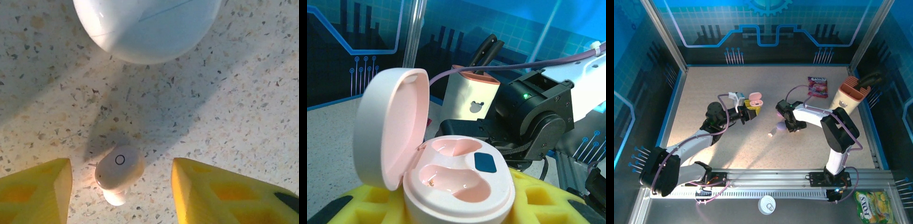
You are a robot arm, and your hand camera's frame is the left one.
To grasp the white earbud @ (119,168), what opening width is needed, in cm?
Probably around 1.8 centimeters.

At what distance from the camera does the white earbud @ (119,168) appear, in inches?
About 3.9 inches.

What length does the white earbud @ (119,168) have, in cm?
Somewhere around 2.6 centimeters.

